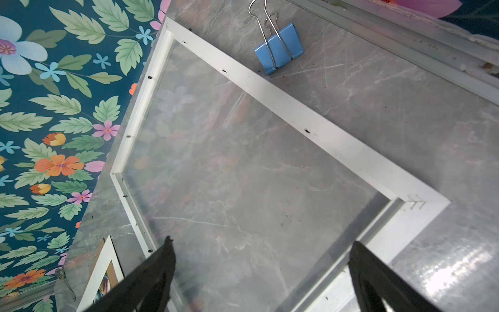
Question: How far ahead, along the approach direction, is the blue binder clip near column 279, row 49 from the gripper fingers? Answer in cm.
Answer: 17.1

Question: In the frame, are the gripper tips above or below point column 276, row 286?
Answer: above

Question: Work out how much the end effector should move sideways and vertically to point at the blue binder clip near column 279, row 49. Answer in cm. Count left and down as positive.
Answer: -2.5, -9.5

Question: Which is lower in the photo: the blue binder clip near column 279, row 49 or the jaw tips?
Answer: the jaw tips

